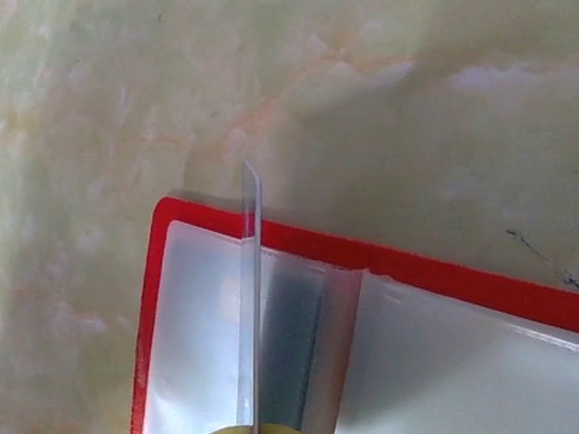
depth check: point 246,61 vs point 453,258, which is farther
Point 246,61 sits farther back.
I want to know how far point 296,182 is from point 80,114.
Close to 11.0 centimeters.
Depth check: which is nearer the camera, point 30,366 or point 390,144?
Point 390,144 is nearer the lens.
Roughly how far is point 390,144 from point 30,366 in the actual scene?
It comes to 18.5 centimeters.
Estimate how far from the lens point 80,114 is.
Roughly 20.7 centimeters from the viewpoint.
Tell me how far into the scene point 296,182 sits, measured from the camera.
It's 13.9 centimeters away.
How long would a straight line from point 453,258 to point 246,61 be?
~7.7 centimeters
distance camera point 544,70
Roughly 10.4 centimeters from the viewpoint.
